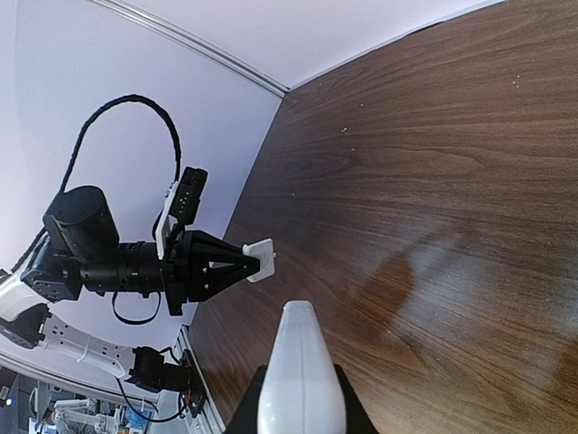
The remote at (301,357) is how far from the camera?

Roughly 3.0 inches from the viewpoint.

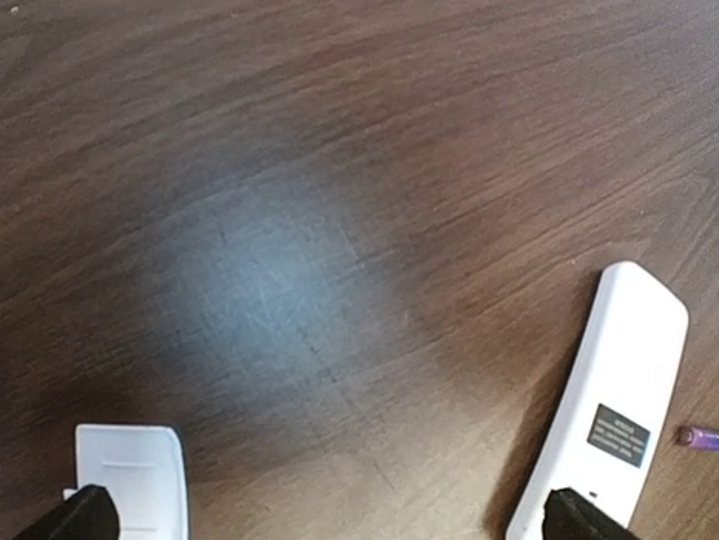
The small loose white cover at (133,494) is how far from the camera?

Roughly 5.6 inches from the viewpoint.

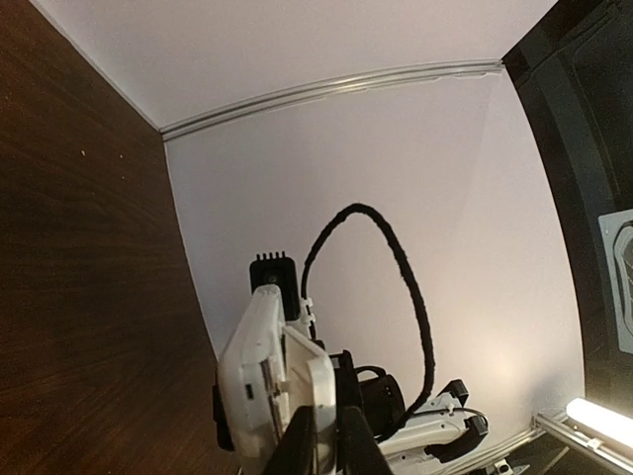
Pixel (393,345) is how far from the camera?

Roughly 28.6 inches from the viewpoint.

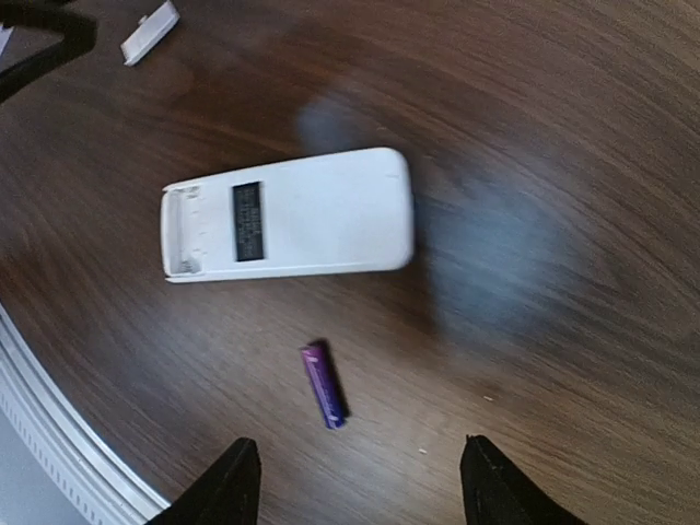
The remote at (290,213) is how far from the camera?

Roughly 6.5 inches from the viewpoint.

